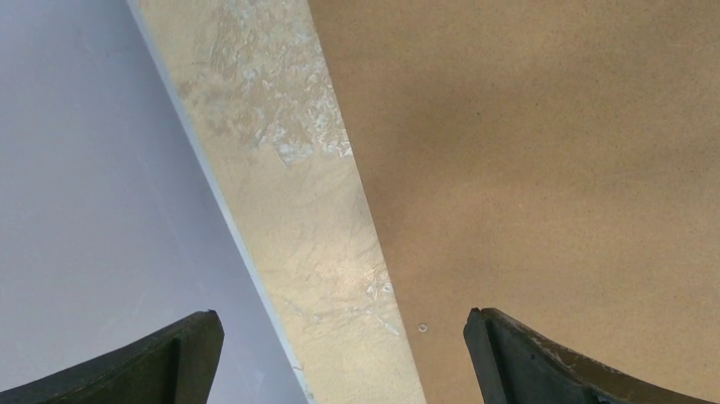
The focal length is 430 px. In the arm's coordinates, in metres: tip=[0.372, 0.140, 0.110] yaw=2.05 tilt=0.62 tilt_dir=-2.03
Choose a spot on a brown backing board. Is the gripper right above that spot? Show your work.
Brown backing board: at (569, 126)
Going straight down, the gripper lands at: (420, 240)
Offset right in the picture ≈ 0.063 m
Offset up in the picture ≈ 0.060 m
Picture right, in the arm's axes = (cos(yaw), sin(yaw)) = (cos(2.05), sin(2.05)) = (-0.461, 0.887)
Picture up, in the arm's axes = (-sin(yaw), cos(yaw)) = (-0.887, -0.461)
Move = offset right * picture right + offset up * picture up = 0.063 * (-0.461, 0.887) + 0.060 * (-0.887, -0.461) = (-0.082, 0.028) m
Goal = tip + move = (0.372, 0.140) + (-0.082, 0.028) = (0.290, 0.168) m
Distance to move = sqrt((-0.082)^2 + 0.028^2) = 0.087 m
Lined up (within 0.02 m)? 0.087 >= 0.02, so no
